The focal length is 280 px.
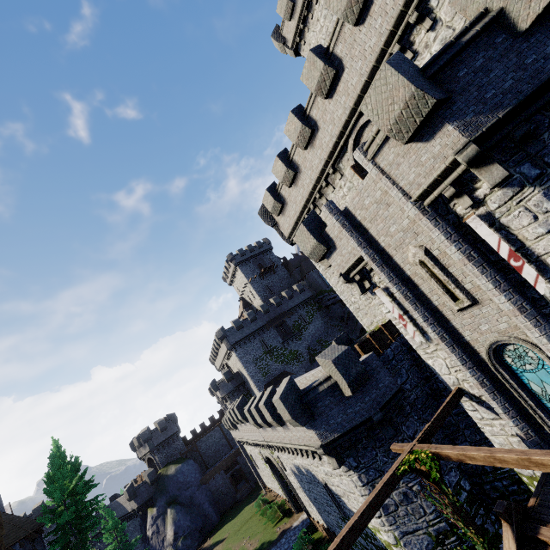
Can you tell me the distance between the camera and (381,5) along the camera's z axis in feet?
34.6

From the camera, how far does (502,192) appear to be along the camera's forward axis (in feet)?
24.9

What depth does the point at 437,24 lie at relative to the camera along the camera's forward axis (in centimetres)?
979

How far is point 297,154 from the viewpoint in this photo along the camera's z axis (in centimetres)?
1730

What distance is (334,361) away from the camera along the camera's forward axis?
521 inches

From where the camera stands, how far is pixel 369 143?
31.1 feet

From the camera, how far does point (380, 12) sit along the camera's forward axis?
1070cm

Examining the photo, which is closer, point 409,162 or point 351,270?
point 409,162

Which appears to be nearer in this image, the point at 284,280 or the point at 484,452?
the point at 484,452

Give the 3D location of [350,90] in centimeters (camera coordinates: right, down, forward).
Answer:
(354, -867, 1293)

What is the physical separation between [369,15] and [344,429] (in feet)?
59.5

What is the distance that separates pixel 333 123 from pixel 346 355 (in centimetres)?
1193

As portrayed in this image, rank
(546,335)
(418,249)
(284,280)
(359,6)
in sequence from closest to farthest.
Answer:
(546,335) → (418,249) → (359,6) → (284,280)

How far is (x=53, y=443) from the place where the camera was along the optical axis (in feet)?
109

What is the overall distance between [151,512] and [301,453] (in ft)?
125

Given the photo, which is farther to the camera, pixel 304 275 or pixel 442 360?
pixel 304 275

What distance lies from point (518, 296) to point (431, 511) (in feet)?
35.9

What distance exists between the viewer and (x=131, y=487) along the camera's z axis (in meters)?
43.0

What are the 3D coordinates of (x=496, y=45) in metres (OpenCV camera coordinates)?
(5.83, -6.03, 7.25)

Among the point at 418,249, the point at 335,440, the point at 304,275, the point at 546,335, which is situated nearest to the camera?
the point at 546,335

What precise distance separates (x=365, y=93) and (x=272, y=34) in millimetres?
22182

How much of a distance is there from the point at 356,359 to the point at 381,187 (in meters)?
8.12

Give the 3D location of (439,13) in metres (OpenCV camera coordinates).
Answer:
(5.76, -9.17, 9.63)
